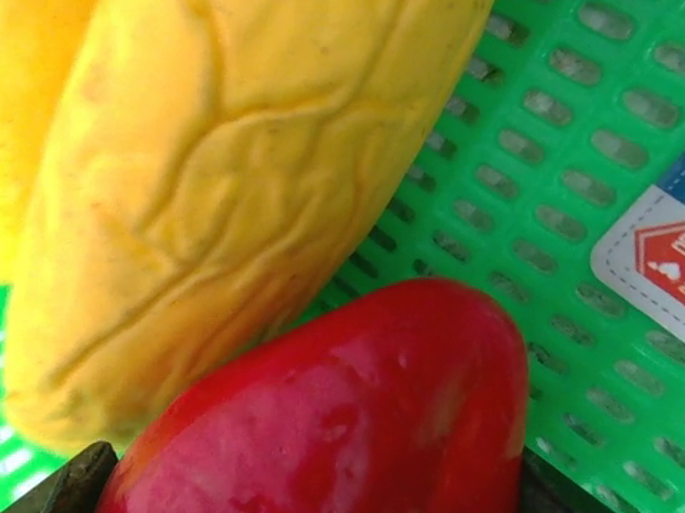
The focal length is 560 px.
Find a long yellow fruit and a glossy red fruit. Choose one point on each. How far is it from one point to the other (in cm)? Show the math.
Long yellow fruit: at (243, 166), depth ~ 6.5 cm
Glossy red fruit: at (329, 437), depth ~ 6.6 cm
Difference across the image ~ 3.3 cm
Depth difference = 6.6 - 6.5 = 0.1 cm
Distance = sqrt(difference across the image**2 + depth difference**2) = sqrt(3.3**2 + 0.1**2) = 3.3 cm
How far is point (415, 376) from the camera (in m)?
0.071
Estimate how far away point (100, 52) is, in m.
0.065
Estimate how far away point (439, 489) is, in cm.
7.0
